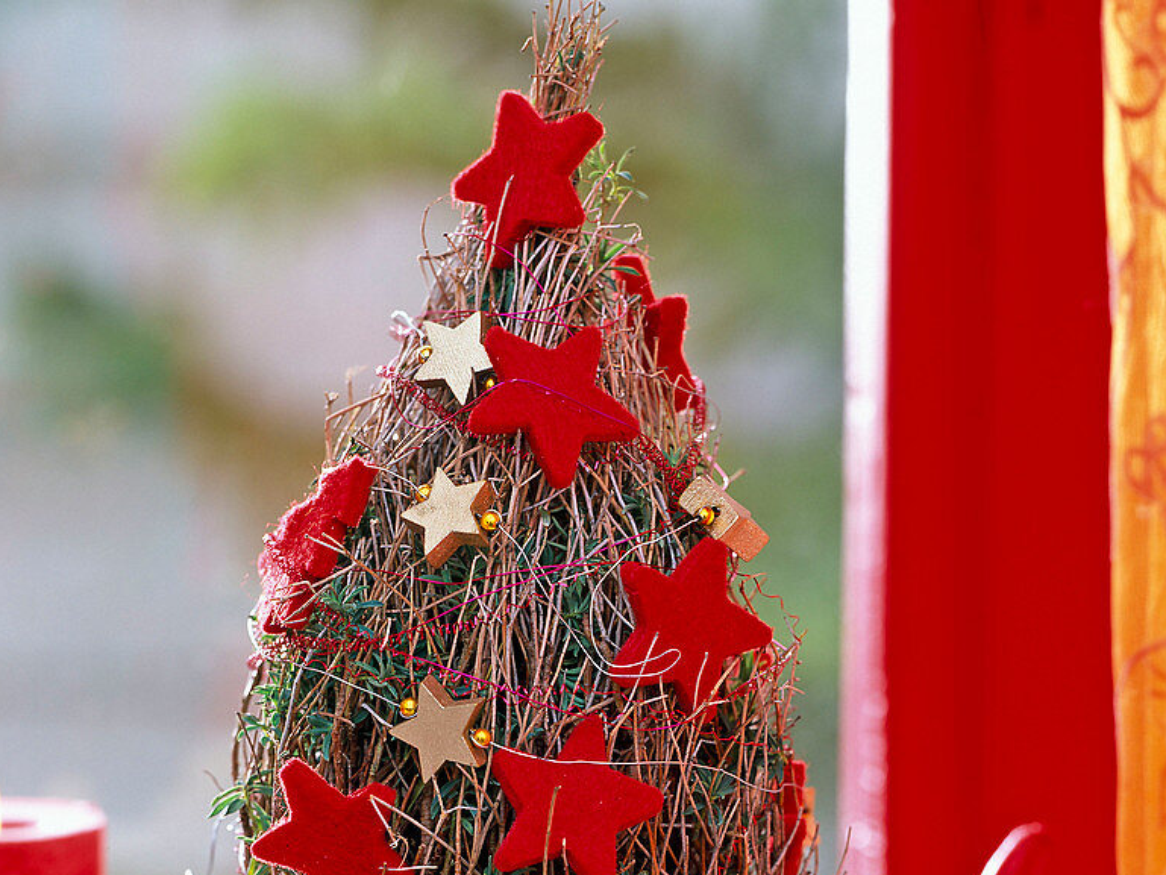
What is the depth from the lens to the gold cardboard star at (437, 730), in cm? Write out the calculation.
Edges: (428, 677), (428, 781)
Physical size across the line of sight ≈ 2.2 cm
Apparent size = 781 - 677 = 104 px
Focal length ≈ 4890 px
Depth = focal length * physical size / apparent size = 4890 * 2.2 / 104 = 103.4 cm
